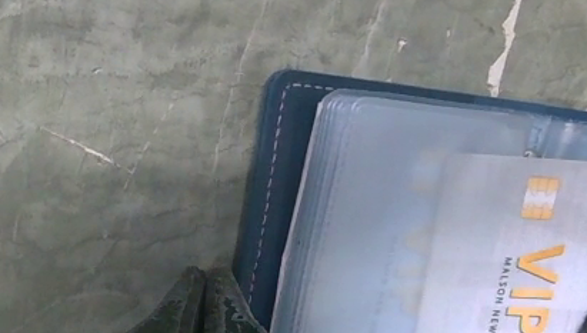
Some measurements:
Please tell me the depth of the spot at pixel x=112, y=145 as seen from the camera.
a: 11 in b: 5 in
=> b
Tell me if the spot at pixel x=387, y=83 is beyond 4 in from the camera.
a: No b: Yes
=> b
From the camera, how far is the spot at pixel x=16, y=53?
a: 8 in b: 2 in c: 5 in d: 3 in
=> c
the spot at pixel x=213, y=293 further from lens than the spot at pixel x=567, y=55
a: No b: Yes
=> a
